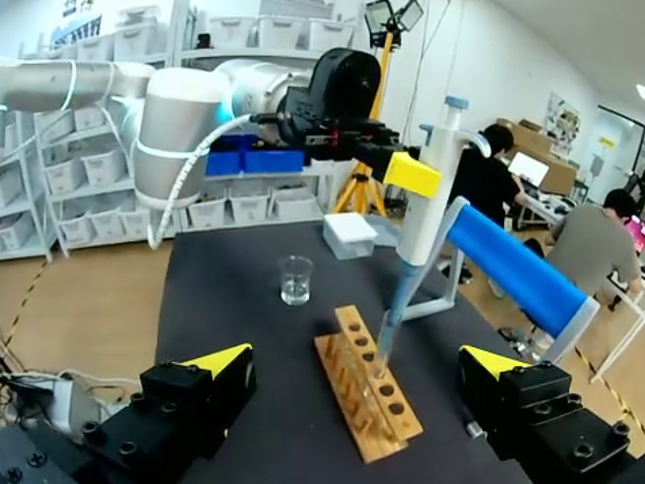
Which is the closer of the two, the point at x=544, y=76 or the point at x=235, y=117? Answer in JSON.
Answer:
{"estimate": "point at x=235, y=117"}
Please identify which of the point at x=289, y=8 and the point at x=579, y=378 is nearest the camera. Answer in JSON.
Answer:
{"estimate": "point at x=579, y=378"}
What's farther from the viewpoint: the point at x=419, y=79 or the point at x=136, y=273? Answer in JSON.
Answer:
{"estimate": "point at x=419, y=79"}
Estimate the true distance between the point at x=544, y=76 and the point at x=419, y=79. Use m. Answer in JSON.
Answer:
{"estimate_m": 2.19}
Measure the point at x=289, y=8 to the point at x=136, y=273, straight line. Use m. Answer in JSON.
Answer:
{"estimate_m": 2.29}
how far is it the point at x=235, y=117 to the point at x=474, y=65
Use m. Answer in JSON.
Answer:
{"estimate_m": 3.16}
